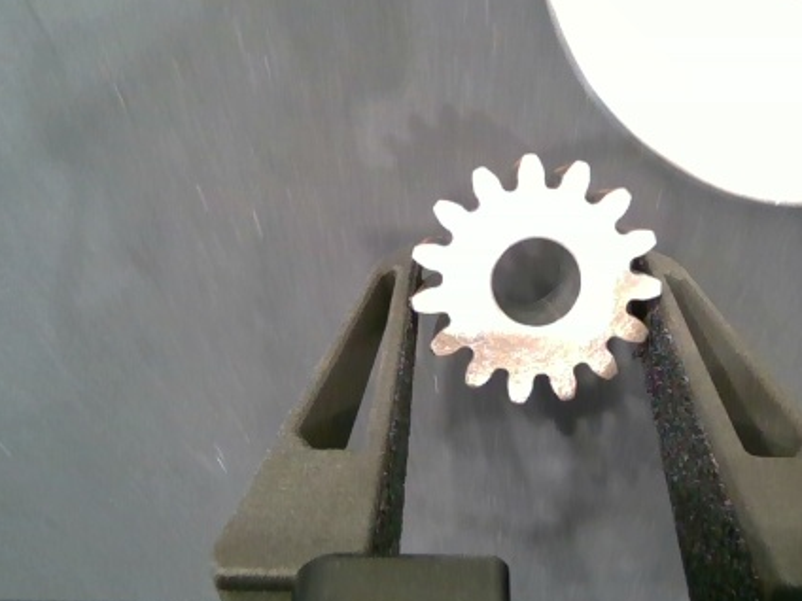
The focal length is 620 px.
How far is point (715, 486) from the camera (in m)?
0.075
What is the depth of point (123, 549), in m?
0.164
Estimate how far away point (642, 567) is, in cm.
16.9
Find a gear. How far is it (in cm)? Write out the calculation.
Location: (530, 212)
Edge pixels: (537, 159), (537, 375)
Apparent size = 375 - 159 = 216 px
Physical size ~ 3.7 cm
Distance = focal length * physical size / apparent size = 620 * 3.7 / 216 = 10.6 cm
